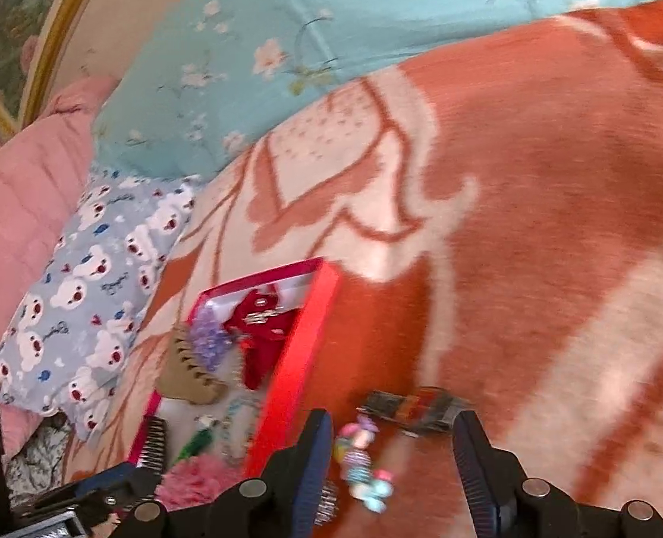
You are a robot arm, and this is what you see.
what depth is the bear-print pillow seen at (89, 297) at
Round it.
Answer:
Depth: 0.55 meters.
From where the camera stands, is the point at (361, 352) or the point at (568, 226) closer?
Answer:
It looks like the point at (568, 226) is nearer.
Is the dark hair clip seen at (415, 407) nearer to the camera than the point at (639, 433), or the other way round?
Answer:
Pretty sure it's the point at (639, 433).
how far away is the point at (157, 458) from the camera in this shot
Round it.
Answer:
The camera is 0.31 meters from the point at (157, 458).
